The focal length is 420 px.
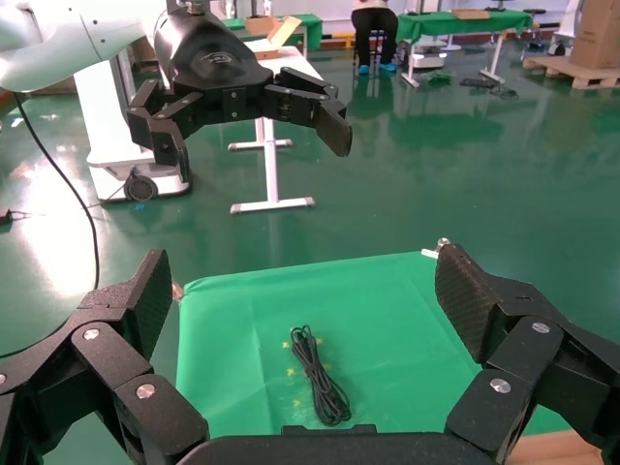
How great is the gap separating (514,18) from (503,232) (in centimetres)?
237.4

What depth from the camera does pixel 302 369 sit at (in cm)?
68.5

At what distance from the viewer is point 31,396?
83mm

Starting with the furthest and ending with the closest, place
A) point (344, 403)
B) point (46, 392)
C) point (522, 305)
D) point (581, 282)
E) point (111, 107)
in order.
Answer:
point (111, 107) > point (581, 282) > point (344, 403) > point (522, 305) > point (46, 392)

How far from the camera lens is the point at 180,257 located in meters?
1.529

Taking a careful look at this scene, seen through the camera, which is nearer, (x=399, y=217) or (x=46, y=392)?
(x=46, y=392)

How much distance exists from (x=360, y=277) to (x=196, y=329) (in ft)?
1.132

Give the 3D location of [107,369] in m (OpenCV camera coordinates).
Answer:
(-0.042, 0.029, 0.084)

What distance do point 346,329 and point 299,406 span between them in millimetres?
173

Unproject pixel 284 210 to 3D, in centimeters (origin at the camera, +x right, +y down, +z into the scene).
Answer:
(-11.4, -9.3, 180.9)

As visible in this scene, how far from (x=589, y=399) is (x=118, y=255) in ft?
5.359

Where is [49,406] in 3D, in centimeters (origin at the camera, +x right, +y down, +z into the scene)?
(-5.7, 3.8, 8.7)

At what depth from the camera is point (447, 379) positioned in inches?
26.74

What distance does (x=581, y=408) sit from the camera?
3.83 inches

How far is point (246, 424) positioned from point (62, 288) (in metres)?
1.093

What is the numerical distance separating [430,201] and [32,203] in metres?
1.817

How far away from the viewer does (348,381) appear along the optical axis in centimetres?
66.7

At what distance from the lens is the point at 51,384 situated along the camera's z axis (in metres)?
0.086

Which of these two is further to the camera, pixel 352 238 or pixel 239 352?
pixel 352 238

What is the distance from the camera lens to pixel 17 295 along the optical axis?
134.3cm

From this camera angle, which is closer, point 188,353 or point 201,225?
point 188,353

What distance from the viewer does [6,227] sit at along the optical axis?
5.576 feet

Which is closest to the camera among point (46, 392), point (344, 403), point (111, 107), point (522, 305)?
point (46, 392)
